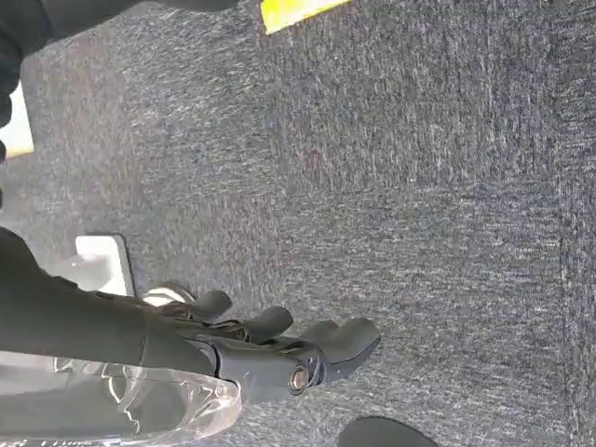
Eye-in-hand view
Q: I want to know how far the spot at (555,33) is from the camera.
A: 54.2 cm
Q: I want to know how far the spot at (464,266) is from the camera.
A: 66.4 cm
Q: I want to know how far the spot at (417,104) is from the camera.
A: 64.7 cm
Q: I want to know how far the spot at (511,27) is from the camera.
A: 56.3 cm
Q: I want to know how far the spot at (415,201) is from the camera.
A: 68.0 cm
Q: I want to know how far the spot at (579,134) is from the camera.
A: 55.1 cm
